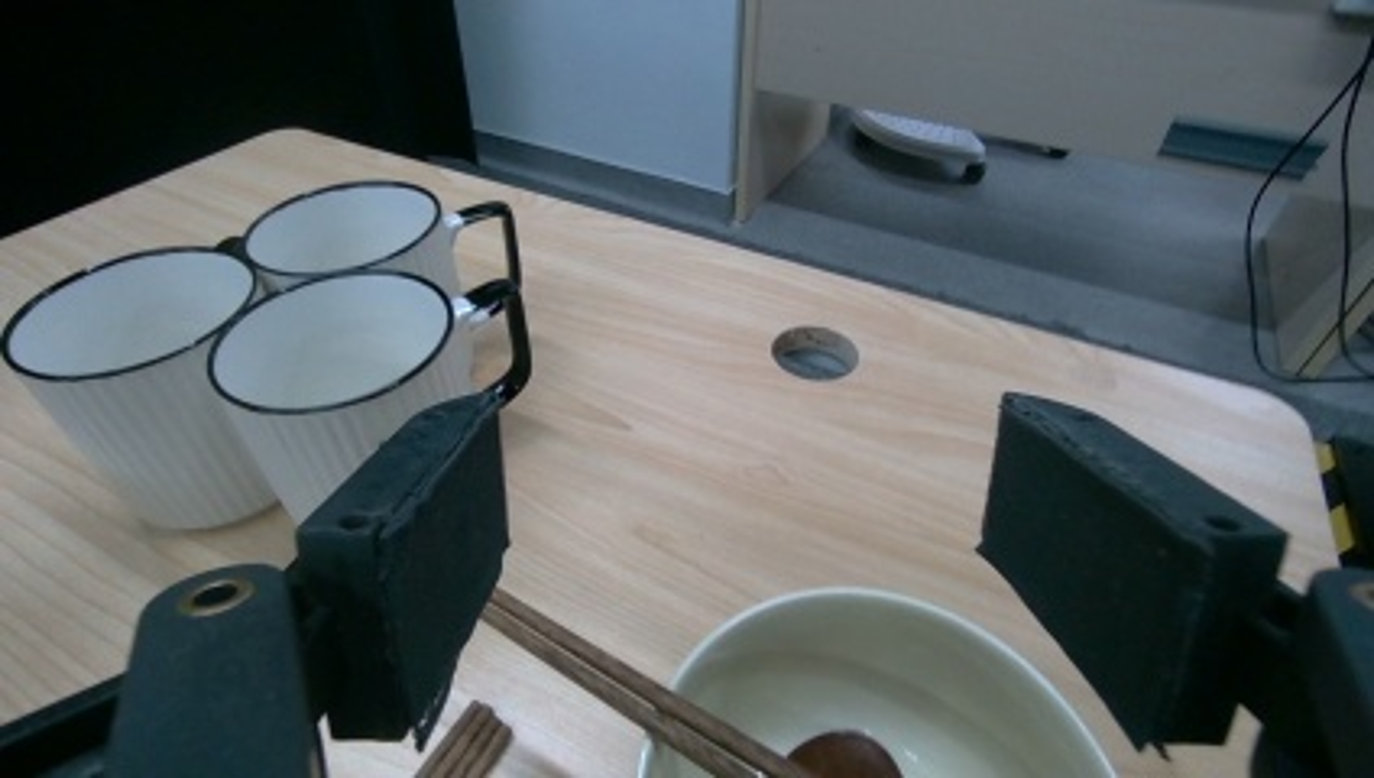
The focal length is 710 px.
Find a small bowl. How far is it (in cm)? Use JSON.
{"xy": [860, 659], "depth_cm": 22.0}
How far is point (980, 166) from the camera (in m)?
1.836
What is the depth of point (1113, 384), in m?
0.386
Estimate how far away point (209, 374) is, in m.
0.242
